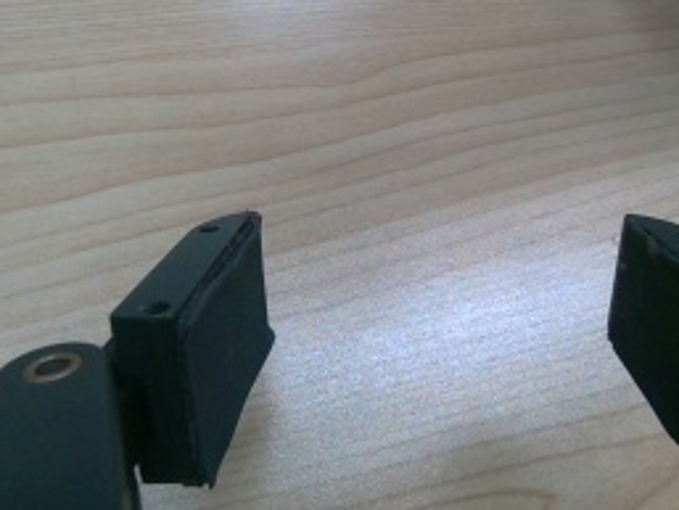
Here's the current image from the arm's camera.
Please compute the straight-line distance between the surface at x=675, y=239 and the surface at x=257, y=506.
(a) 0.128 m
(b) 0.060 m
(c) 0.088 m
(c) 0.088 m
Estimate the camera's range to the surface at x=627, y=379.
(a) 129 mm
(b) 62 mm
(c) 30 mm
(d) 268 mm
(a) 129 mm
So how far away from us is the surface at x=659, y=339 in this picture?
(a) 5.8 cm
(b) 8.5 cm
(b) 8.5 cm
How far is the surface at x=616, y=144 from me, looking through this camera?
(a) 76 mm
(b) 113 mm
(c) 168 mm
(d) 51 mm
(c) 168 mm
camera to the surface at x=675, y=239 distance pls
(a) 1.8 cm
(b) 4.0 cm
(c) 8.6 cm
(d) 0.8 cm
(c) 8.6 cm
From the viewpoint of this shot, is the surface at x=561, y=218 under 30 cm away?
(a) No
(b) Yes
(b) Yes
